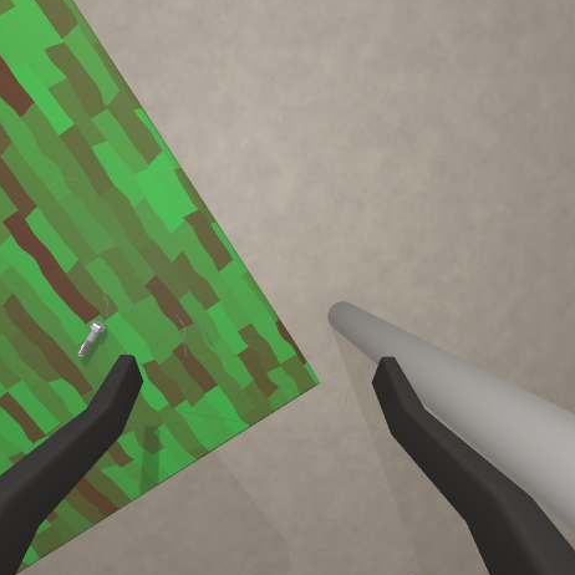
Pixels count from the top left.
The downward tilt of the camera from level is 79°.
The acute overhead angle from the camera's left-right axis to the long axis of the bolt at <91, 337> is 56°.
